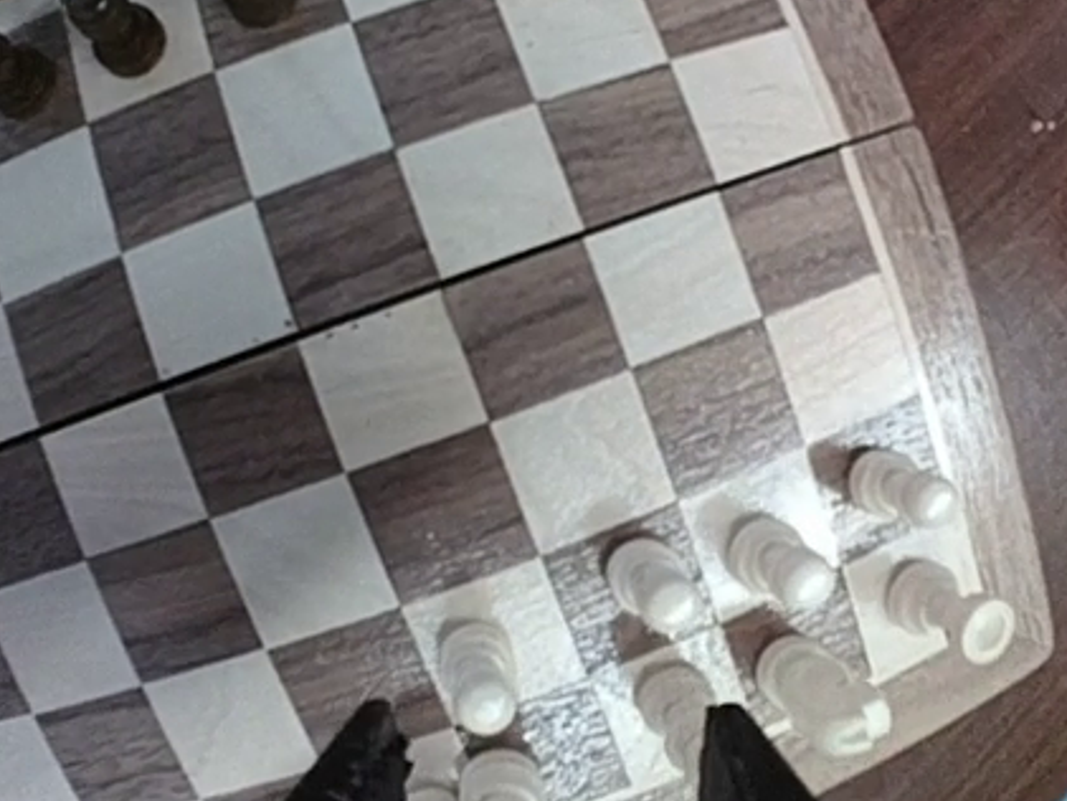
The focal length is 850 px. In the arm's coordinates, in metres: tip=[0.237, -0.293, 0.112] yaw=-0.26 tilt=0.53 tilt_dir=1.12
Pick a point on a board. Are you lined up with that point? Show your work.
Board: at (282, 353)
Where the gripper would land: (513, 594)
Gap right in the image ~ -0.046 m
Gap up in the image ~ 0.050 m
Image right, in the arm's axes = (cos(yaw), sin(yaw)) = (cos(-0.26), sin(-0.26)) = (0.966, -0.257)
Image up, in the arm's axes = (-sin(yaw), cos(yaw)) = (0.257, 0.966)
Move = gap right * image right + gap up * image up = -0.046 * (0.966, -0.257) + 0.050 * (0.257, 0.966) = (-0.032, 0.060) m
New position = tip + move = (0.237, -0.293) + (-0.032, 0.060) = (0.205, -0.233) m
Length of the move = sqrt((-0.032)**2 + 0.060**2) = 0.068 m
Lined up (within 0.02 m)? 0.068 >= 0.02, so no
